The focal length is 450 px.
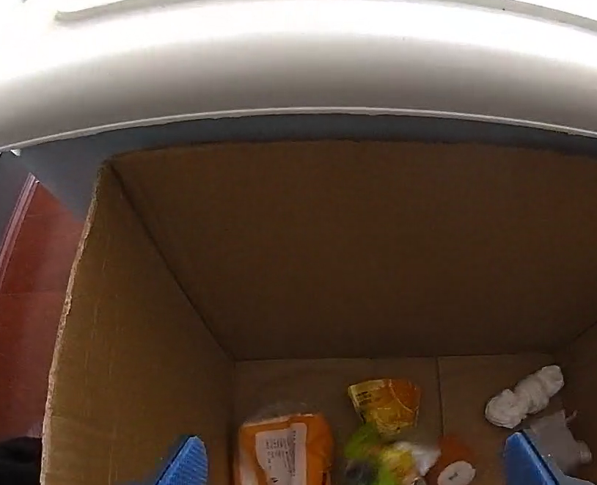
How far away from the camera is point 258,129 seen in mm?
183

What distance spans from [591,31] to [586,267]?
163mm

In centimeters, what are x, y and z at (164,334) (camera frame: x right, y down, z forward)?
(-8.2, 5.3, 26.1)

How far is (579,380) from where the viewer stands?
0.368 metres

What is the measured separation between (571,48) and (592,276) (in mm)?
189

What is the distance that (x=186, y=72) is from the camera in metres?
0.148

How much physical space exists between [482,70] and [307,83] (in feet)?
0.199

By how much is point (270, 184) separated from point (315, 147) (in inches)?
1.26

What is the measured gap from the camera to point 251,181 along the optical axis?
209 mm

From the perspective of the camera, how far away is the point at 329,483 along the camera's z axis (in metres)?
0.350

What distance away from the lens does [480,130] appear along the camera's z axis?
0.177 m

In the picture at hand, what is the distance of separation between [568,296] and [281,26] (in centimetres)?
28.7

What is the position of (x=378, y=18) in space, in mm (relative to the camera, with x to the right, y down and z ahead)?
(27, -87, 157)

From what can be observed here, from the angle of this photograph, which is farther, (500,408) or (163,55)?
(500,408)

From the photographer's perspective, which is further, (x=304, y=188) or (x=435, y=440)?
(x=435, y=440)

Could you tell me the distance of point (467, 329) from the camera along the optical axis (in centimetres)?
36.3

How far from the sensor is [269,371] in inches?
16.79

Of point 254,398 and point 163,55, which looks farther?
point 254,398

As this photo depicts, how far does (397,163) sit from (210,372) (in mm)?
241

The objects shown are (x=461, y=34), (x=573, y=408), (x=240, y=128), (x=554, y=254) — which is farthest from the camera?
(x=573, y=408)

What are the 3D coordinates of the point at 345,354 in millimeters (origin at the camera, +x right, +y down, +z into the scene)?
(44, 105, 416)

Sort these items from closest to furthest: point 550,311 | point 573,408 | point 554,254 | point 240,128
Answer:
point 240,128 < point 554,254 < point 550,311 < point 573,408

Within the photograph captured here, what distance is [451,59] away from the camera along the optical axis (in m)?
0.143
